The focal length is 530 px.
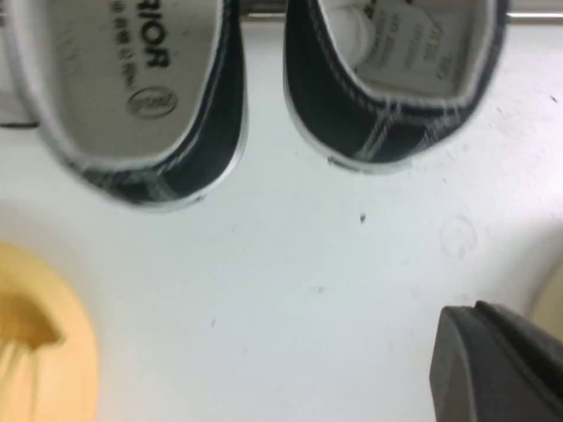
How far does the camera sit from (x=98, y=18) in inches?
7.27

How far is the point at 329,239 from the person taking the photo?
0.293 m

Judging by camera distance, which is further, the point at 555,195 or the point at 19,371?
the point at 555,195

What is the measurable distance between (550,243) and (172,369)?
0.220 meters

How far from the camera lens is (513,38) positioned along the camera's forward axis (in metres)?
0.294

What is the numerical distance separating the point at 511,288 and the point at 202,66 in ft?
0.693

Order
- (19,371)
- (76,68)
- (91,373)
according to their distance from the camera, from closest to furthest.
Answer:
(76,68) → (19,371) → (91,373)

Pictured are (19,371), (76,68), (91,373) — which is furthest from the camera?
(91,373)

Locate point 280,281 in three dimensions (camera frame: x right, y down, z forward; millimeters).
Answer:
(-1, 39, 293)

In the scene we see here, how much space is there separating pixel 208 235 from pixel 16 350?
0.358ft

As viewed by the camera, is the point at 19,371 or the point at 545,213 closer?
the point at 19,371

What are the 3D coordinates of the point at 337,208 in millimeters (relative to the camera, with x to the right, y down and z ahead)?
(31, -1, 293)

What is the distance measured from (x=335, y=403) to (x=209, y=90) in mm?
214

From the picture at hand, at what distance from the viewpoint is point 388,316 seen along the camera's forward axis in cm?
29.5

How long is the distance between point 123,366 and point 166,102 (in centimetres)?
16.8

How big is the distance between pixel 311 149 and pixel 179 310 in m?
0.115

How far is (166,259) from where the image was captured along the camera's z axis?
0.291 m

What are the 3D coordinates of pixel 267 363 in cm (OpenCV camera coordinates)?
(-0.8, 8.5, 29.4)

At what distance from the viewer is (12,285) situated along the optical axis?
0.260 meters

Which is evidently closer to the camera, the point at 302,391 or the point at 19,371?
the point at 19,371

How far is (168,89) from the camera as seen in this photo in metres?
0.190

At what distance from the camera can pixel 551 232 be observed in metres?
0.297

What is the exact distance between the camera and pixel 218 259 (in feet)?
0.957
